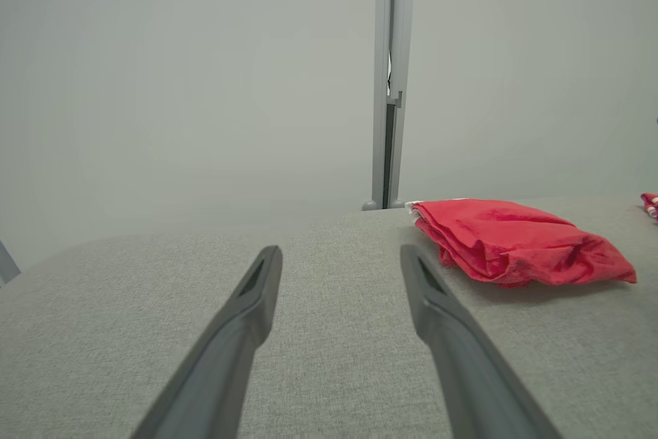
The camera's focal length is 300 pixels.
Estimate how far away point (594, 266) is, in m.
0.247
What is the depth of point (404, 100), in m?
0.681
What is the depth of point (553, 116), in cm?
73.3
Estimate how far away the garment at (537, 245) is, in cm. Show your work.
Real size ≈ 16.2 cm
Opposite edges: (432, 240), (617, 249)
Size in pixels = √((617 − 432)² + (249 − 240)²) = 185 px
Distance = focal length × real size / size in pixels = 300 × 16.2 / 185 = 26.3 cm
